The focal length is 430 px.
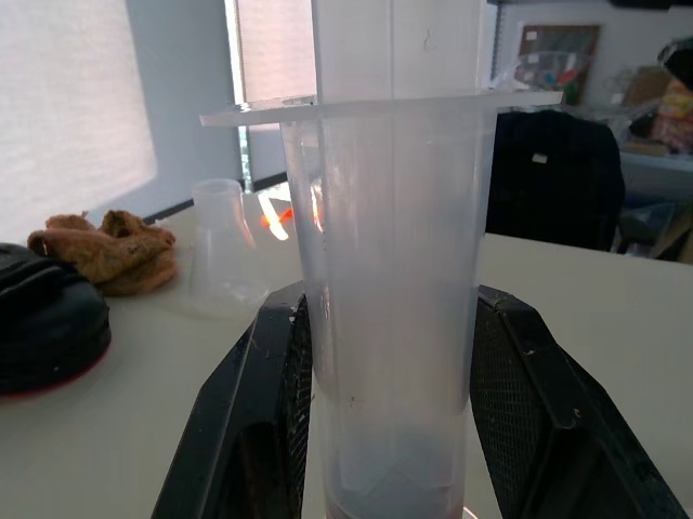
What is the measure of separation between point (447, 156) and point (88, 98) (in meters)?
0.845

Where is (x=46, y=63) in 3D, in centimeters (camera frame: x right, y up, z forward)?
(-46.9, 30.8, 65.7)

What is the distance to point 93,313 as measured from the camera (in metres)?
0.370

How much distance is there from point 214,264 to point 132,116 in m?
0.548

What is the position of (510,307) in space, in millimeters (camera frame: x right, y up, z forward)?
(28, -8, 75)

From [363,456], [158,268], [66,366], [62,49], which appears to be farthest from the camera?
[62,49]

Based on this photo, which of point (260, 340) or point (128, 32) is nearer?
point (260, 340)

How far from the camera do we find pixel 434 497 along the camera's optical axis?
9.3 centimetres

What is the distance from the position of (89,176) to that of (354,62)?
84.2cm

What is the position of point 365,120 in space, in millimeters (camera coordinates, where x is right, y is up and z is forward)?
(3, 23, 69)

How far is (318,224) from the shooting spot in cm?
7.8

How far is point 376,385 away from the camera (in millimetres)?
86

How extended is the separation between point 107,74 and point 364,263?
0.859m

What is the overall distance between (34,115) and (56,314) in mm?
481

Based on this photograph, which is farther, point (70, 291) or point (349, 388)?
point (70, 291)

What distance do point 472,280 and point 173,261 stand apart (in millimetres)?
475

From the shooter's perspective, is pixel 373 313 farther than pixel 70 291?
No

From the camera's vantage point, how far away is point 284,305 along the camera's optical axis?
8.0cm

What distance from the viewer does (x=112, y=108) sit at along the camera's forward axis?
0.768 metres

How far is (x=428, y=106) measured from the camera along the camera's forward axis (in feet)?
0.222

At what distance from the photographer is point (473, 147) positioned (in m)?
0.071

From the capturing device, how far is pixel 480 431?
0.270 feet

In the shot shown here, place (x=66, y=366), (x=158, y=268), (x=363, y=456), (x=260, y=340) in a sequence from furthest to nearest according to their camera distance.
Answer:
(x=158, y=268)
(x=66, y=366)
(x=363, y=456)
(x=260, y=340)
